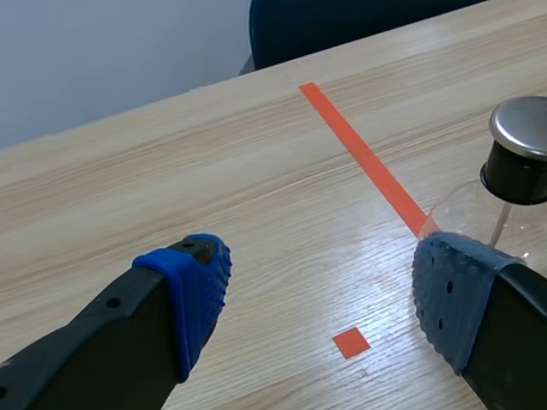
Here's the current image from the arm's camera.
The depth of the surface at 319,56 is 23.8 in.
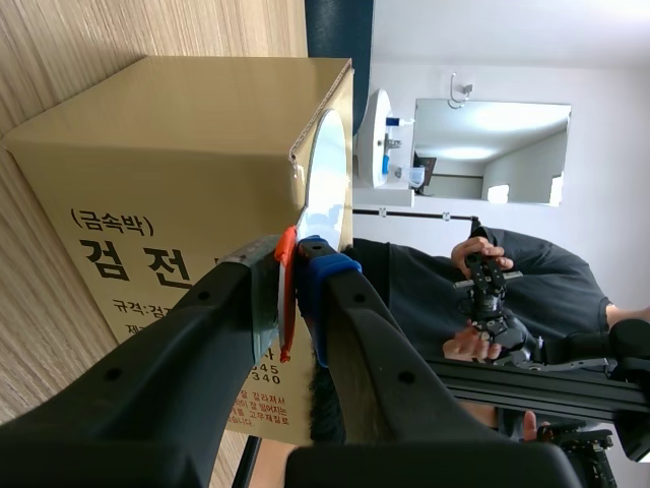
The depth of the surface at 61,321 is 6.3 in.
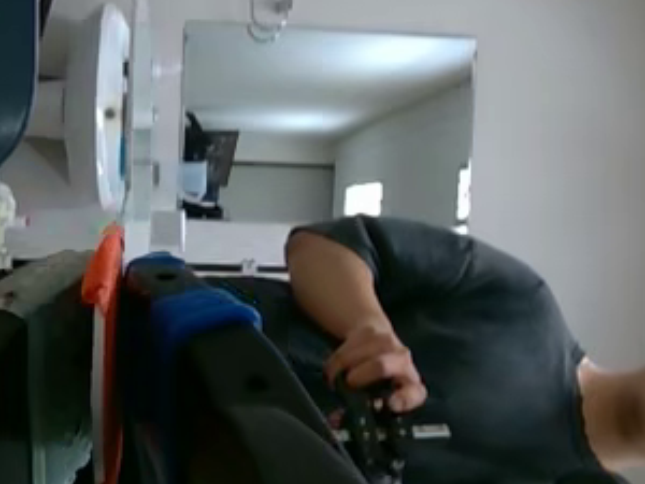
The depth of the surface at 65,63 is 97.4 in.
